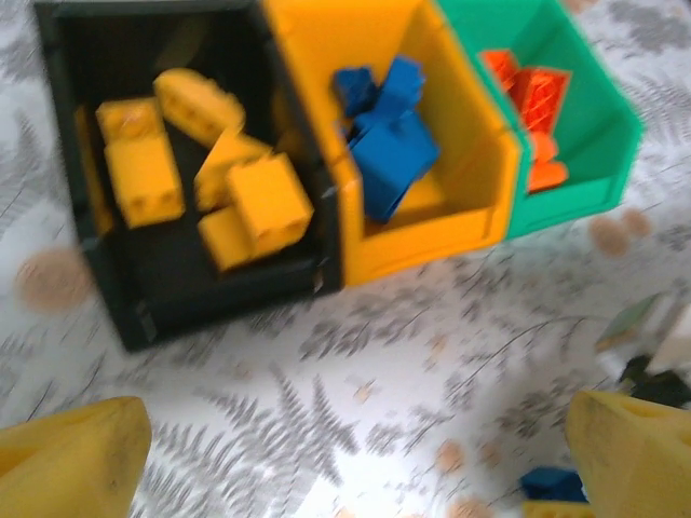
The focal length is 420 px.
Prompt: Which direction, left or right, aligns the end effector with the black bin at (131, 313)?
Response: left

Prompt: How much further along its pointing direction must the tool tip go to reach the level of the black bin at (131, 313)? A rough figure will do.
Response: roughly 0.10 m

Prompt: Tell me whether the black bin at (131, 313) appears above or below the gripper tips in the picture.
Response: above

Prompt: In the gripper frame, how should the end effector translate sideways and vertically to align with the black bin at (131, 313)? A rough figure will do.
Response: 0.10 m to the left, 0.04 m down

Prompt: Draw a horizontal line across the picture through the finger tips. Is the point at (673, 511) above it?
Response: no

